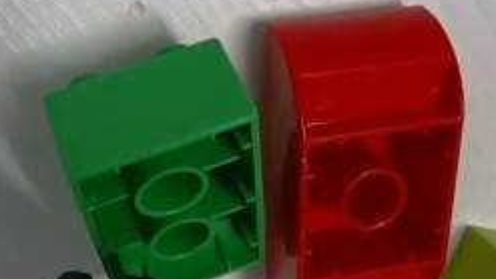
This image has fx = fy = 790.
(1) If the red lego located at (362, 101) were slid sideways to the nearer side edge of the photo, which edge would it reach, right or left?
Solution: Right.
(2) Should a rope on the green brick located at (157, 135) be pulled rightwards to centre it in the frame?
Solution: Yes.
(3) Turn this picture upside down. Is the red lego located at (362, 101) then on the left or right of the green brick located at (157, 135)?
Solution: Left.
